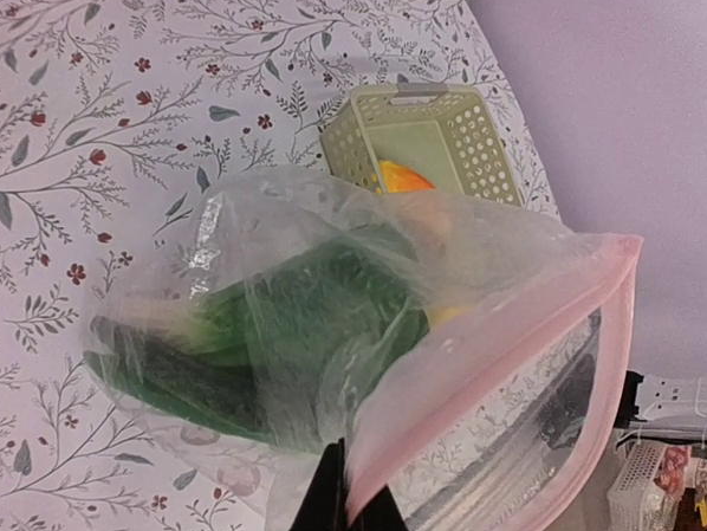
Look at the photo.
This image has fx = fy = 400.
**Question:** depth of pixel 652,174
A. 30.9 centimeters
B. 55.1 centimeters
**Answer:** B

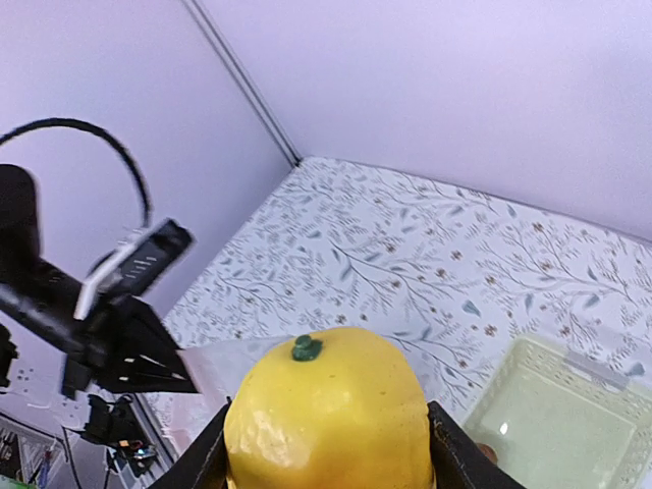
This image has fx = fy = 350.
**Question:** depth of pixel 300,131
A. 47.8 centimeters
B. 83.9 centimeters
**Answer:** B

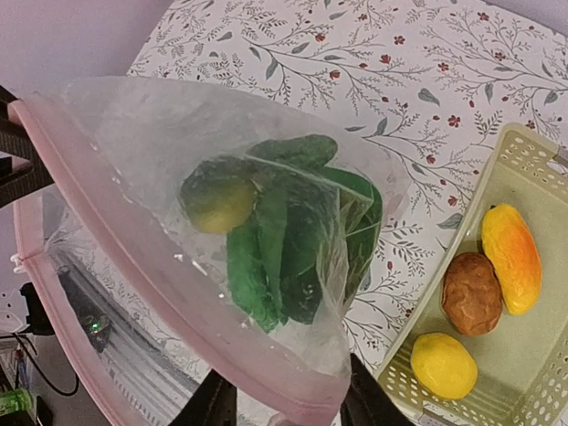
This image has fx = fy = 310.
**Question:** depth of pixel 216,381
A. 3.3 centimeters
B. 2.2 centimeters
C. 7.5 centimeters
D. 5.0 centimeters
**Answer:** C

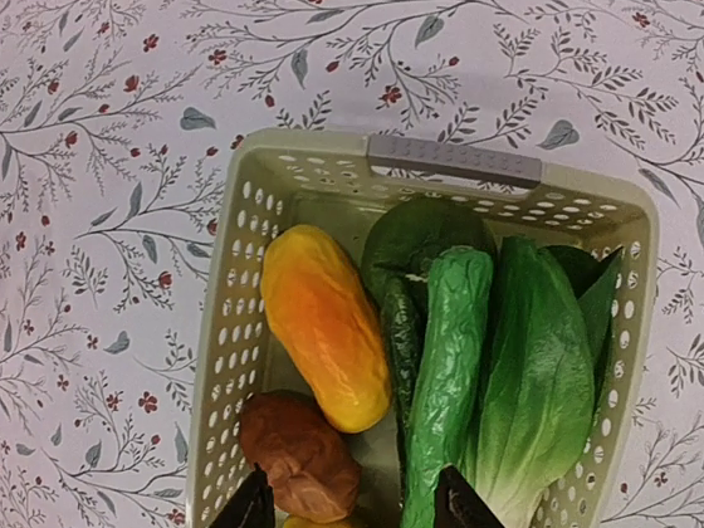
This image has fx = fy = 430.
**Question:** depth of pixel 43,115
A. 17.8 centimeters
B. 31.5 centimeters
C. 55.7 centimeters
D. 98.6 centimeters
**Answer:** B

